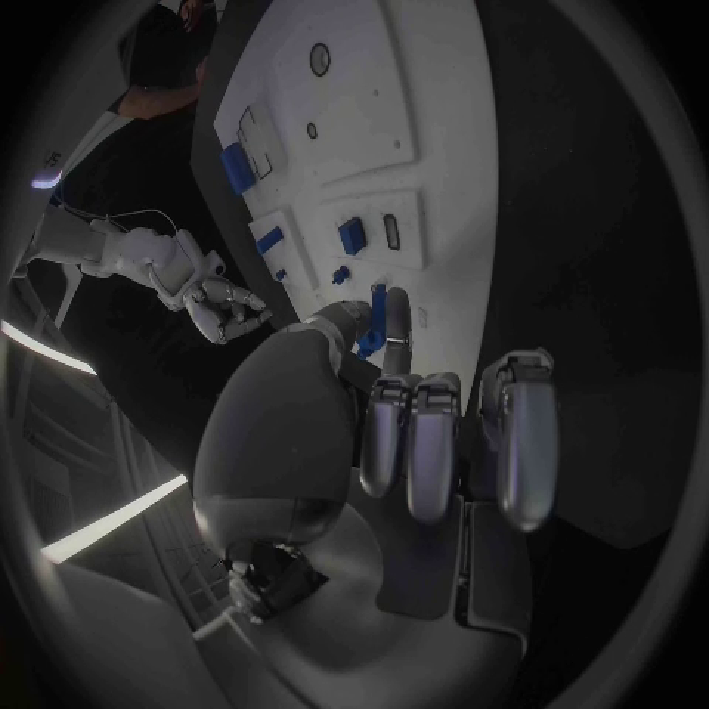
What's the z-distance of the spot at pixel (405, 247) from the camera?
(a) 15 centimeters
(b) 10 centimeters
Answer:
(a)
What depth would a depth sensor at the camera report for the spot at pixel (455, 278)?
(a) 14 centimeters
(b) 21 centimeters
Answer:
(a)
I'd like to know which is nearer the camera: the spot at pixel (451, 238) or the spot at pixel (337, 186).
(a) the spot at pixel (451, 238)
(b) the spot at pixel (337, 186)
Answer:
(a)
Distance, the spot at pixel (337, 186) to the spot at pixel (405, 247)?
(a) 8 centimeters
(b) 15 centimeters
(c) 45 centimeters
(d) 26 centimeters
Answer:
(a)
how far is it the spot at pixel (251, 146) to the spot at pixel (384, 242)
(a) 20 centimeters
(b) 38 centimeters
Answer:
(a)
